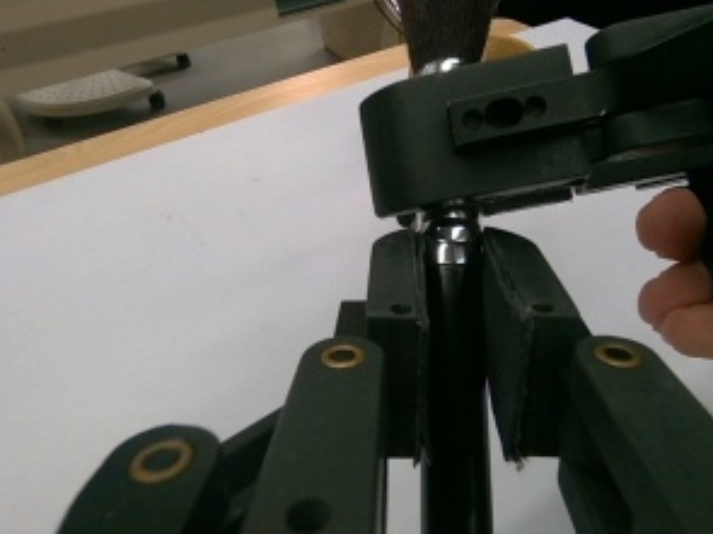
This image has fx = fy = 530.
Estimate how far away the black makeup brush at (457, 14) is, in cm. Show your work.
Real size ~ 1.8 cm
Edges: (402, 14), (491, 14)
Size in pixels = 491 - 402 = 89 px
Distance from the camera = focal length * real size / size in pixels = 530 * 1.8 / 89 = 10.7 cm
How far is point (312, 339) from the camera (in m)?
0.257
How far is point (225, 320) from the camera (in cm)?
27.0
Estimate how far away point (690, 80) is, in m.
0.070
